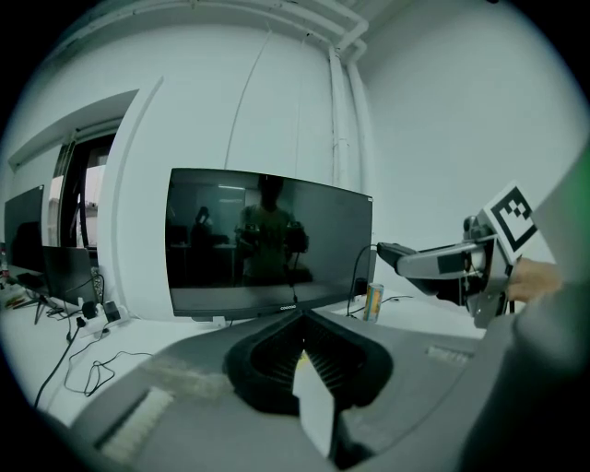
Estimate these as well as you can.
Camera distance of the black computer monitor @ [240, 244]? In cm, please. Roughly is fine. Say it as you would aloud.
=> thirty-one centimetres
